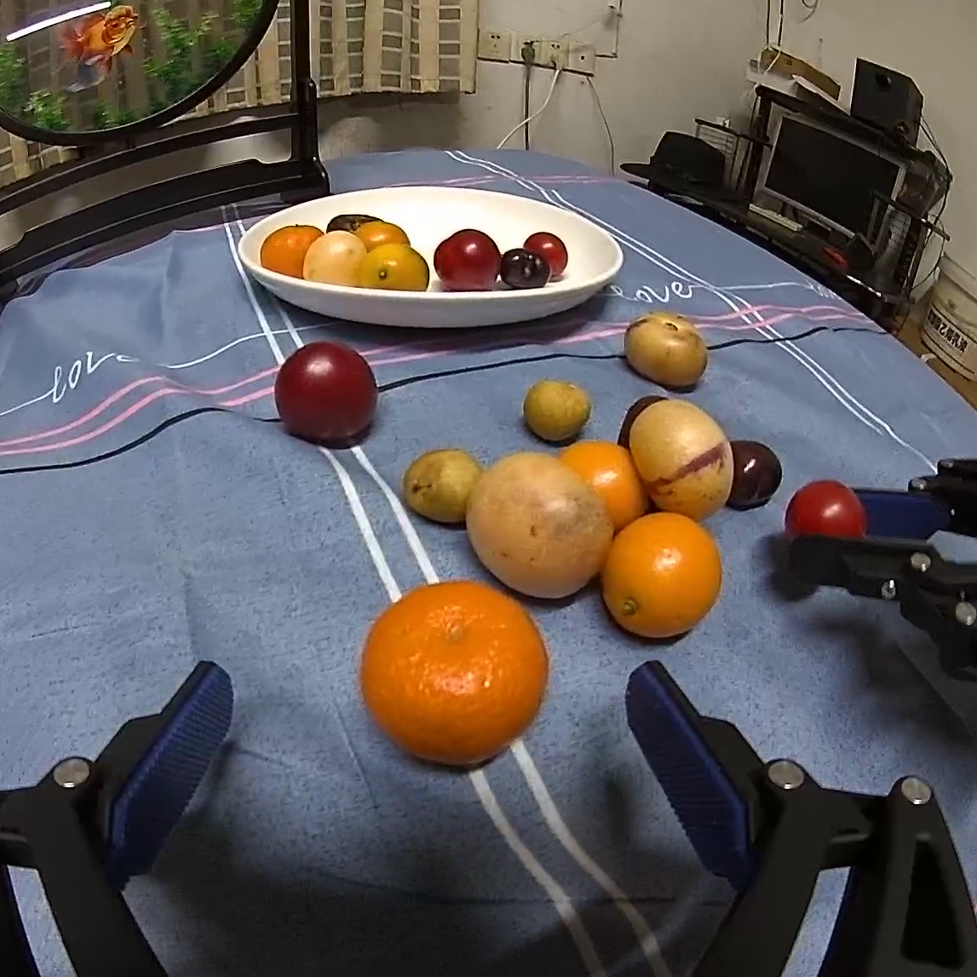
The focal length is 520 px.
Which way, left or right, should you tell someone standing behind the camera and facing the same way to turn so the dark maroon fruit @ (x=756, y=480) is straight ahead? Right.
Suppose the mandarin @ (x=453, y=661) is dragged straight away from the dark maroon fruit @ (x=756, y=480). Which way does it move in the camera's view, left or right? Left.
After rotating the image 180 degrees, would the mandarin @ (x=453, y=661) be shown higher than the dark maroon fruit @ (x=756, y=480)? Yes.
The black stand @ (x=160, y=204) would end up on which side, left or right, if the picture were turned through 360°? Left.
